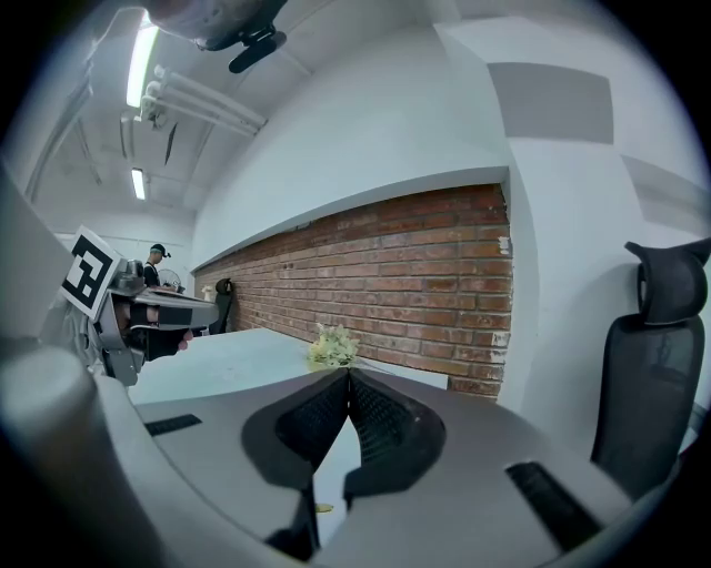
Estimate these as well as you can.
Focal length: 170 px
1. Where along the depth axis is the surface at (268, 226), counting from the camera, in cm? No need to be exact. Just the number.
93
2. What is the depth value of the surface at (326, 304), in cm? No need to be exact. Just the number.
83
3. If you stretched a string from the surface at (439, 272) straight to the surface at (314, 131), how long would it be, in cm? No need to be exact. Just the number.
102
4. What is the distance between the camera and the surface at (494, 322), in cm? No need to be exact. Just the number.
44
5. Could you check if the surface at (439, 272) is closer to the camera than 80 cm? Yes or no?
yes
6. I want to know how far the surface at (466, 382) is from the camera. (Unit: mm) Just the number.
473
